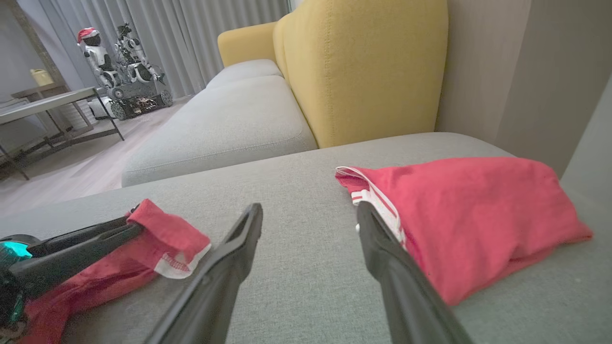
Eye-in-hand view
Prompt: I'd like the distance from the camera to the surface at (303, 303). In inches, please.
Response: ~8.1 in

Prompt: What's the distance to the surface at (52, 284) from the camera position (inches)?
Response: ~6.0 in

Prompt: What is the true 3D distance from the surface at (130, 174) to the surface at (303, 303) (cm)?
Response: ~65.4 cm

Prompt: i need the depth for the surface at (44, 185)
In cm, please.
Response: ~151.8 cm

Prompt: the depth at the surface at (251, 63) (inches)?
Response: ~89.0 in

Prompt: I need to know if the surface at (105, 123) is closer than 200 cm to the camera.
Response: no

